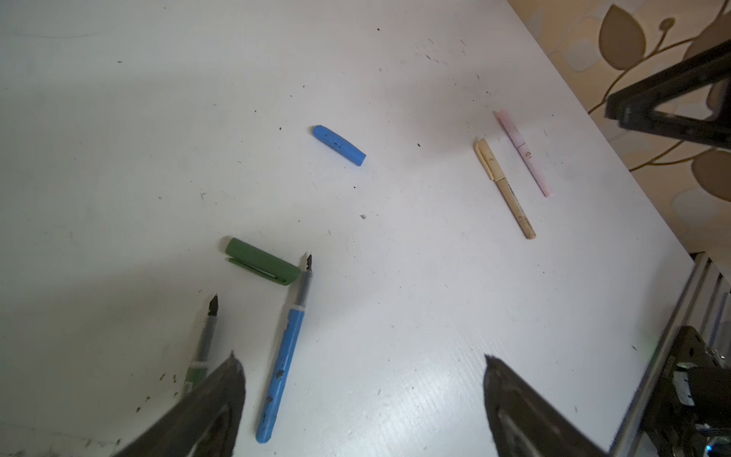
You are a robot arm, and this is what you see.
> A hand reaching in from which edge of the photo is less likely to knock the green pen located at (196, 373), right or left?
right
> In image coordinates where y increases downward, which object has the smaller y value: the tan pen located at (491, 165) or the blue pen located at (295, 316)?
the tan pen
> From the camera's view, to sweep the pale pink pen located at (503, 118) away from the gripper, do you sweep to the left?
no
> Reading the photo right to left like a line of Arabic text, do you come to the green pen located at (196, 373) before or after the photo's centre?
after
> An arrow drawn on the photo from the blue pen located at (295, 316) to the tan pen located at (491, 165) points which way horizontally, left or right?
right
> To touch the green pen located at (196, 373), would the camera have to travel farther than the tan pen located at (491, 165) is from it?
no
